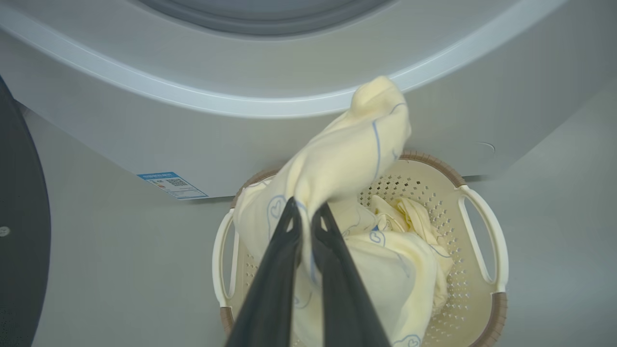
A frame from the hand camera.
Pixel [468, 137] has a depth from the camera of 29.5cm.
The camera is separated from pixel [196, 290] by 40.9cm.
Pixel [539, 122] sits 26.8cm from the camera.
By my estimate, pixel [421, 23] is 18.3cm from the camera.
Comparing how far pixel [571, 206] and pixel [287, 24] are from the camera, the nearer is pixel [287, 24].
Between pixel [539, 122] and pixel [421, 23], the distance is 20.8cm.
Along the camera's viewing axis, pixel [426, 122] is 26.7cm out.
